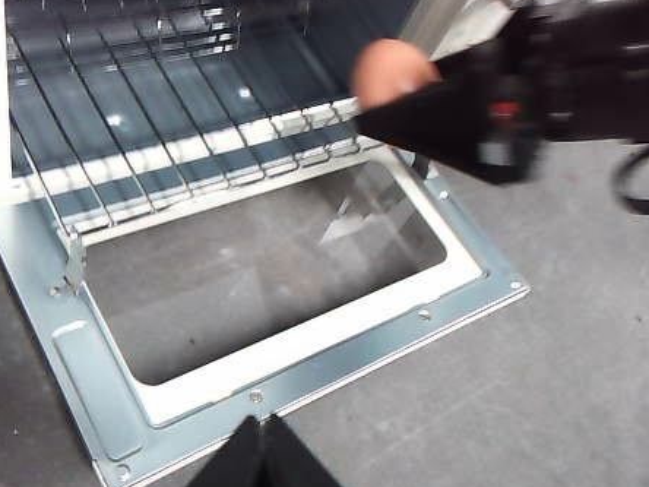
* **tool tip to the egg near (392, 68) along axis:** 25.1 centimeters.
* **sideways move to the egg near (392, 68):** Right by 6.5 centimeters.
